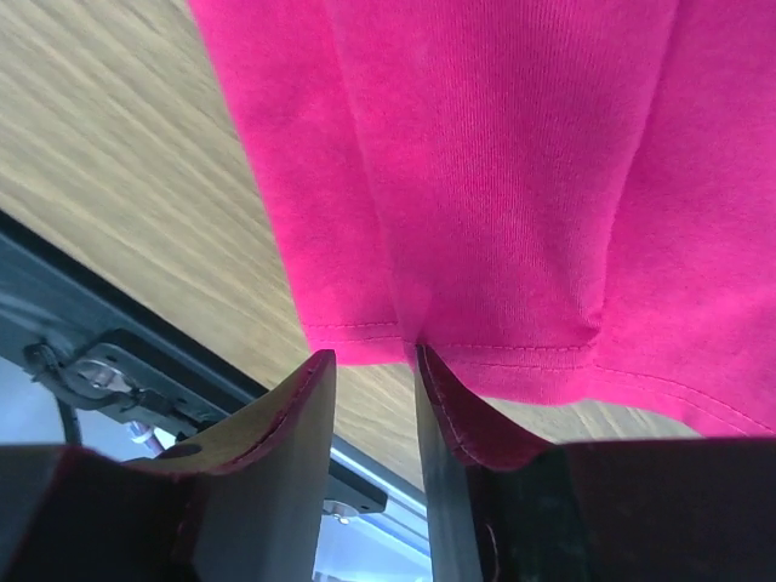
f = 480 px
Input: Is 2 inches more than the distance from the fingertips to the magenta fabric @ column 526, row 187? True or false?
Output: false
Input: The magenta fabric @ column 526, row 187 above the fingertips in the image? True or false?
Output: true
